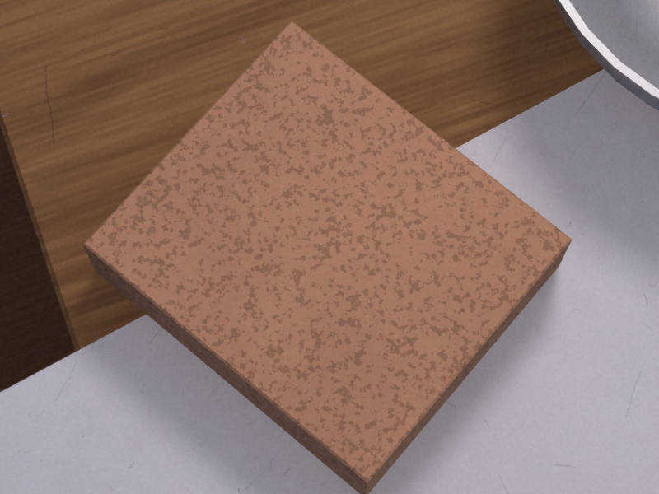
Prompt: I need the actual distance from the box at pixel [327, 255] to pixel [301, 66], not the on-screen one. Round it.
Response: Close to 0.07 m.

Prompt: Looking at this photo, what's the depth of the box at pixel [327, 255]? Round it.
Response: About 0.56 m from the camera.

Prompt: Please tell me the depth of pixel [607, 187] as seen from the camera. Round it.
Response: It's roughly 0.61 m from the lens.

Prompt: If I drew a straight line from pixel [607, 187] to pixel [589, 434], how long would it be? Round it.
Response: Roughly 0.09 m.

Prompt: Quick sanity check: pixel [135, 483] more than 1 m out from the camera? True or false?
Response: False.

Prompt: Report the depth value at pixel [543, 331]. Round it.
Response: Pixel [543, 331] sits about 0.59 m away.

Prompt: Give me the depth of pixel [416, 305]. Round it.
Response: Around 0.56 m.

